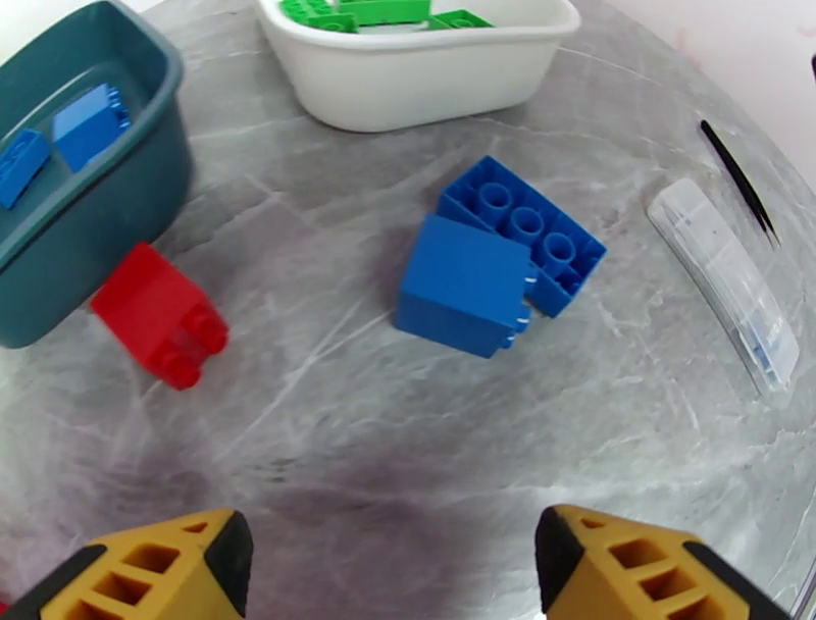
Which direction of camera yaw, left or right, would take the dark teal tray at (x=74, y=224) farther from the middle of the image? right
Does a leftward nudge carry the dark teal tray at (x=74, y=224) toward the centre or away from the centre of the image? away from the centre
